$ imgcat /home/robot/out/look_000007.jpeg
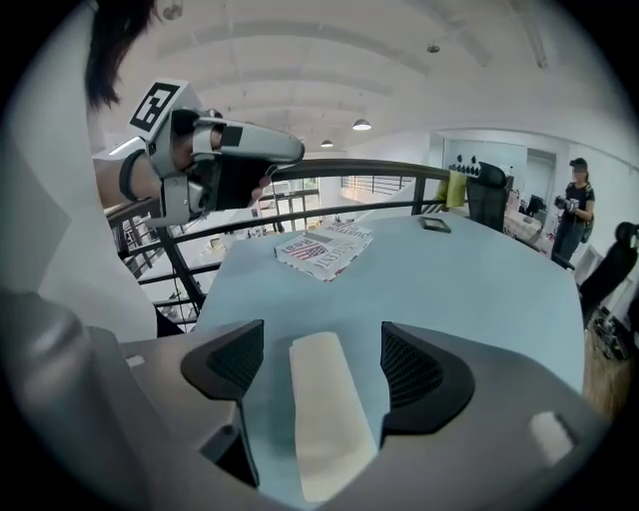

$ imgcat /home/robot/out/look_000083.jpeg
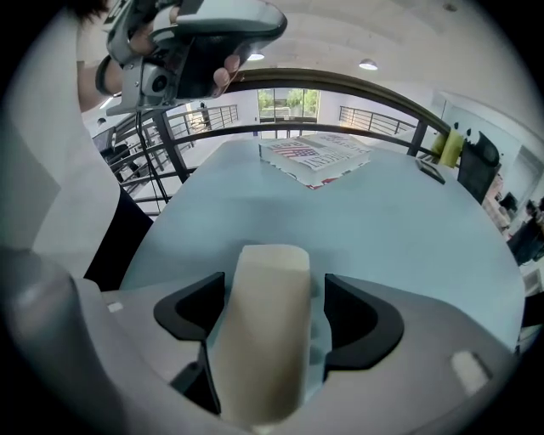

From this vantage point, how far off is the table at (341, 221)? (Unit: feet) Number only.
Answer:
0.5
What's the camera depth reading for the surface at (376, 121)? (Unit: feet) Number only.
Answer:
10.6
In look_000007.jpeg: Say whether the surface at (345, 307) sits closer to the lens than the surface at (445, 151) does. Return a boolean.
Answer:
true
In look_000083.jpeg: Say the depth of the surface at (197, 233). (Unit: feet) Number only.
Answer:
0.5
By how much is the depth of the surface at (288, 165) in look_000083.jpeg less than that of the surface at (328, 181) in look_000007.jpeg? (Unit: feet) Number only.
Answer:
19.1
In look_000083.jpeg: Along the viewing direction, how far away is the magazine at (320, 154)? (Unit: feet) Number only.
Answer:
0.7
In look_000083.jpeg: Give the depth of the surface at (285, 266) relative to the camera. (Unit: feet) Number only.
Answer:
0.3
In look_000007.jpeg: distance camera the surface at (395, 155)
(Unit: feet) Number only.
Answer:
12.8
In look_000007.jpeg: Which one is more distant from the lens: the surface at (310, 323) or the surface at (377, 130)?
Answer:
surface at (377, 130)
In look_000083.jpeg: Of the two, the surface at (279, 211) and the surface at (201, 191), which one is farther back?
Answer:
surface at (201, 191)
